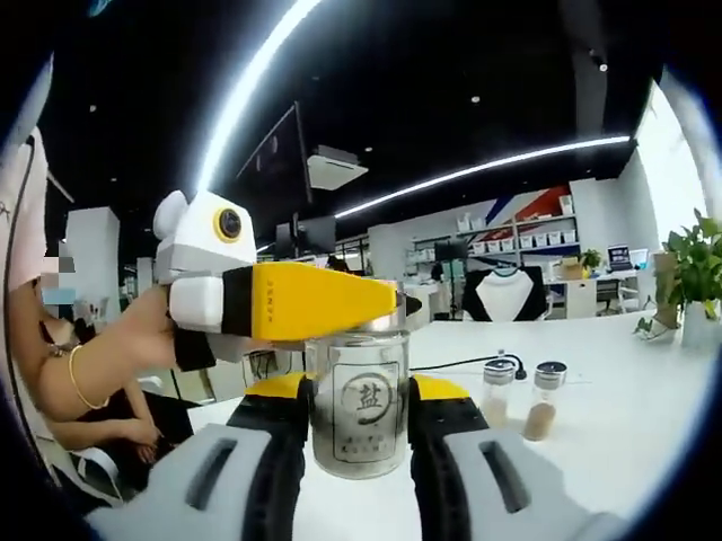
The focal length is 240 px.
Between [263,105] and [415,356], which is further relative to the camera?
[263,105]

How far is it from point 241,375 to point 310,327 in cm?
219.5

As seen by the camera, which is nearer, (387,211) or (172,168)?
(172,168)

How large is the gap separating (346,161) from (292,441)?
330.5 centimetres

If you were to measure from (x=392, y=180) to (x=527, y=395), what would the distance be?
4423 millimetres

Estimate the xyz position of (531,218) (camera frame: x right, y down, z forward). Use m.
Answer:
(3.582, -1.057, 3.849)

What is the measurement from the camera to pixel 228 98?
1.628m

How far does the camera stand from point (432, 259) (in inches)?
218.22

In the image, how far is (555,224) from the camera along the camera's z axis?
11.267 feet

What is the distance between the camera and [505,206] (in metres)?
4.420

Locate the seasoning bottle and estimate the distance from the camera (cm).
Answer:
(361,419), 8.4 cm

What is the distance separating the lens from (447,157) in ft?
11.332

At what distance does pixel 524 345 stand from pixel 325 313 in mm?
824

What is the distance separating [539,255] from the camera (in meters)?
3.682

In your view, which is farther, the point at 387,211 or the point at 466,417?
the point at 387,211

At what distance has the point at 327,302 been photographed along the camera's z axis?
0.229ft

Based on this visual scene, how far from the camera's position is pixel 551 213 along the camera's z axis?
352.1cm

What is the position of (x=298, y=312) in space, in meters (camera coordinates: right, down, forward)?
(-0.018, 0.013, 0.070)
